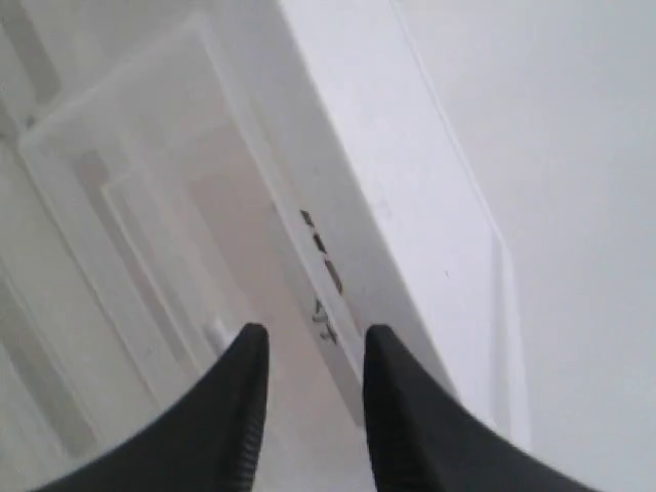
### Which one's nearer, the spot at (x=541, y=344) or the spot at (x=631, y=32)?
spot at (x=631, y=32)

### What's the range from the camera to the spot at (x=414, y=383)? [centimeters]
9.0

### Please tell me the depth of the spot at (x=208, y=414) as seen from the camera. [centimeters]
7.7

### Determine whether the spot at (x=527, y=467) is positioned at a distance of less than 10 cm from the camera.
yes

